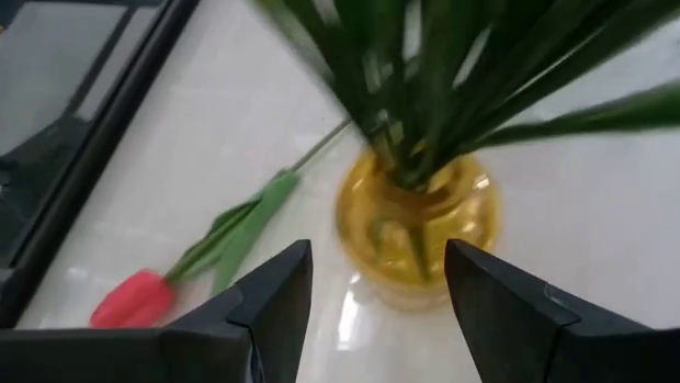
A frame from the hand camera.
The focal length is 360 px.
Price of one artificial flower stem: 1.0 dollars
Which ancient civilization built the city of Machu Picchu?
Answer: The Inca civilization.
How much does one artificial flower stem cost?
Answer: One artificial flower stem costs 1.0 dollars.
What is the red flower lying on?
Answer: On a pale, shiny surface.
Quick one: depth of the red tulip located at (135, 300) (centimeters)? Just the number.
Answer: 21.7
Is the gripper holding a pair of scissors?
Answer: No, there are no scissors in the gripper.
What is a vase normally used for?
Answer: A vase is normally used for holding and displaying flowers.
